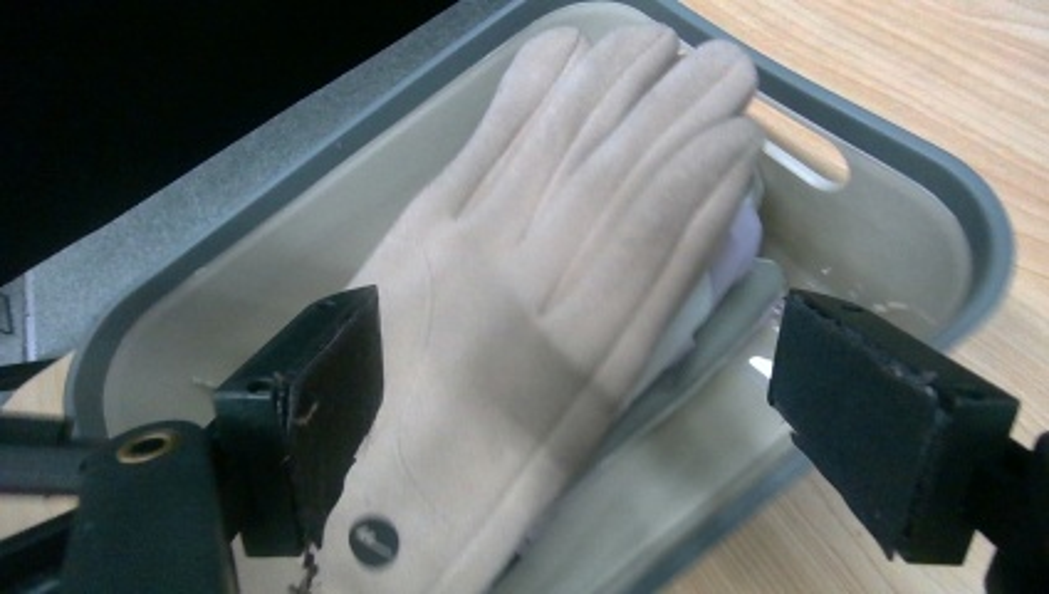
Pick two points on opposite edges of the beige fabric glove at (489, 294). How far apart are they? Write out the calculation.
Real size ≈ 8.0 cm
Edge pixels: (392, 231), (630, 386)
Size in the image = sqrt((630 - 392)^2 + (386 - 231)^2) = 284 px
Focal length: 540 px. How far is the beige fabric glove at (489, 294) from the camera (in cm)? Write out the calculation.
Distance from the camera = focal length * real size / size in the image = 540 * 8.0 / 284 = 15.2 cm
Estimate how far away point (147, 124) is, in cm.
92.6
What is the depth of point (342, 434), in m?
0.080
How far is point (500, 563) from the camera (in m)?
0.134
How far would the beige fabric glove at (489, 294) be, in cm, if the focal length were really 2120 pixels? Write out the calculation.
Distance from the camera = focal length * real size / size in the image = 2120 * 8.0 / 284 = 59.7 cm
